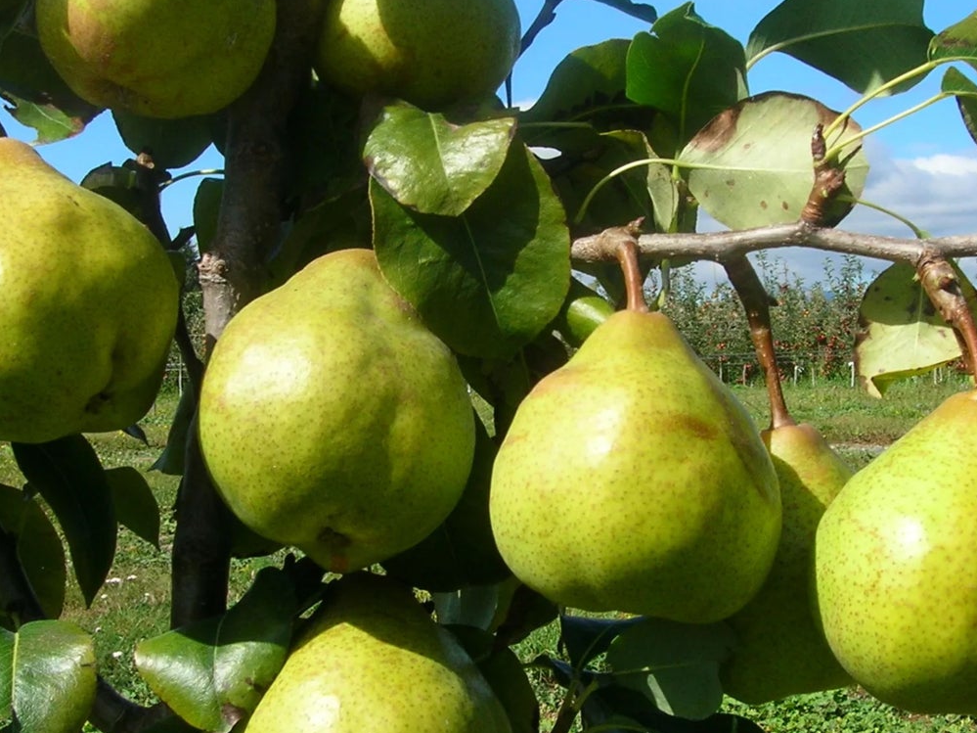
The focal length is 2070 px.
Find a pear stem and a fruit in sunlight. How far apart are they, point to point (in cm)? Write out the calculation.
Pear stem: at (760, 333), depth ≈ 59.7 cm
Fruit in sunlight: at (336, 416), depth ≈ 53.4 cm
Offset in the image plane ≈ 12.4 cm
Depth offset = 59.7 - 53.4 = 6.3 cm
Distance = sqrt(offset in the image plane^2 + depth offset^2) = sqrt(12.4^2 + 6.3^2) = 13.9 cm
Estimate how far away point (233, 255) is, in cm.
62.3
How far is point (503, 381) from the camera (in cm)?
60.9
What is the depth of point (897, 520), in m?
0.540
